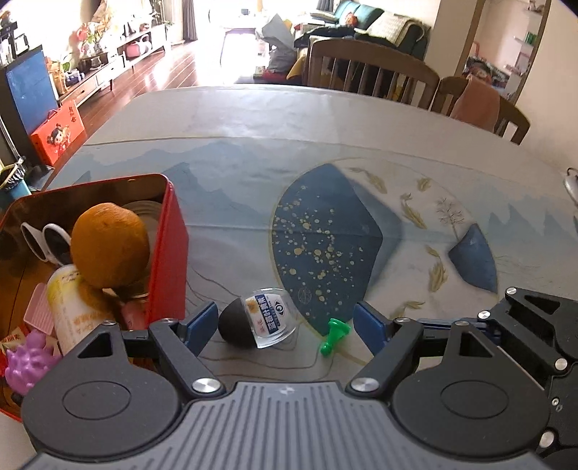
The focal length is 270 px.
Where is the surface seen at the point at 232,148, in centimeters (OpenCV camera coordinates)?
(-6.3, -11.0, 30.3)

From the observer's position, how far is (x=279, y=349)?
17.4cm

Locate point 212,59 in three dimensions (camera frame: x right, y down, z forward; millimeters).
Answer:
(-922, -2299, 2767)

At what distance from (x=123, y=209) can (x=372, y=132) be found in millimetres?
337

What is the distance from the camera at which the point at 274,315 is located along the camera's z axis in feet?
0.564

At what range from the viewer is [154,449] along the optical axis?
3.7cm

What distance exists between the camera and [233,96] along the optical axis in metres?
0.390

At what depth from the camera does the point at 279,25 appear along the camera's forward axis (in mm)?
1736

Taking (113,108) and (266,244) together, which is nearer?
(266,244)

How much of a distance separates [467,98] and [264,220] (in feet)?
3.037

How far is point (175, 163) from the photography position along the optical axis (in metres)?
0.281

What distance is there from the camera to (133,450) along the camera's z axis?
35mm

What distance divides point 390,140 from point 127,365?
1.272ft

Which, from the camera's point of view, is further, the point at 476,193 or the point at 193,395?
the point at 476,193

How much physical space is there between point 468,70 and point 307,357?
365.5 cm

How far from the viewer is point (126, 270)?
0.137 metres

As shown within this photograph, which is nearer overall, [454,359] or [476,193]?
[454,359]

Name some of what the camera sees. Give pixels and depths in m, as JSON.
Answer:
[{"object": "red tin box", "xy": [170, 253], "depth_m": 0.163}, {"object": "small jelly cup", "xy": [258, 318], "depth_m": 0.170}, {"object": "table", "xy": [325, 145], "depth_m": 0.319}]
